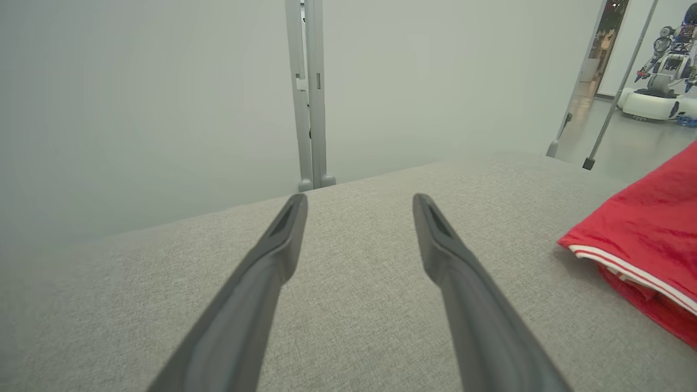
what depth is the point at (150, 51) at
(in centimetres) 45.5 centimetres, roughly.
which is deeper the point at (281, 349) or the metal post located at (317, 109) It's the metal post located at (317, 109).
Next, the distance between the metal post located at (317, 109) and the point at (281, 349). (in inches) Somewhere around 21.6 inches.
